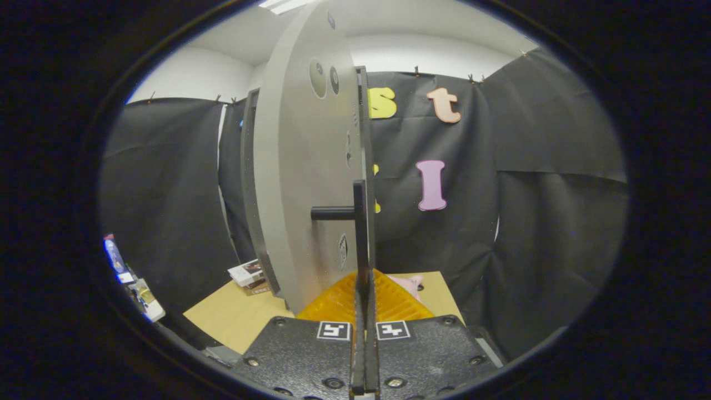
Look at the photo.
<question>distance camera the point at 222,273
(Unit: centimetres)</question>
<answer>89.9 centimetres</answer>
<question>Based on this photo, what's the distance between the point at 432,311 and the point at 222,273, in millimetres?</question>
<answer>1282 millimetres</answer>
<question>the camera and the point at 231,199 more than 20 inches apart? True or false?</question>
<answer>true</answer>
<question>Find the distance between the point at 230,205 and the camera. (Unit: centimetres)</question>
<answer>96.6 centimetres</answer>
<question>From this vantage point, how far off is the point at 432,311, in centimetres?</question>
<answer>56.0 centimetres</answer>
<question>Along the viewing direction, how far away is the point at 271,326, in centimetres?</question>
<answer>5.9 centimetres</answer>
